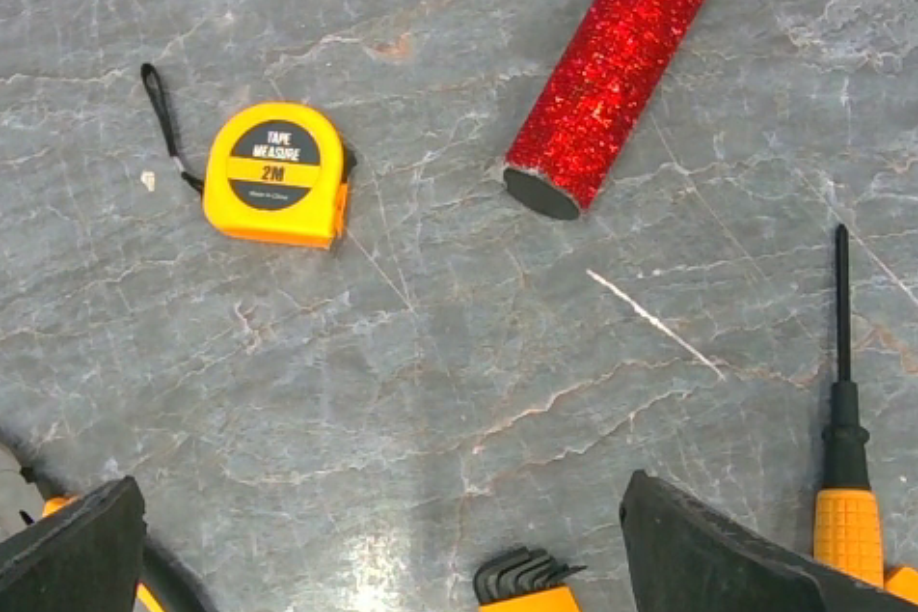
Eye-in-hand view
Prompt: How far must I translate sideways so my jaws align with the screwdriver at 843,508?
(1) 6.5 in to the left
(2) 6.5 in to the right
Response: (2)

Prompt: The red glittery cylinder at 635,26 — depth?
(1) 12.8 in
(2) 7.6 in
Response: (1)

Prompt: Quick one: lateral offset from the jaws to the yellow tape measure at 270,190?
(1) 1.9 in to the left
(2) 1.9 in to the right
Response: (1)

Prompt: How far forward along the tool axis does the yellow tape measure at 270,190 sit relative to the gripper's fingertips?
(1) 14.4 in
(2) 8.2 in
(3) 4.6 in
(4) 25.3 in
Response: (2)

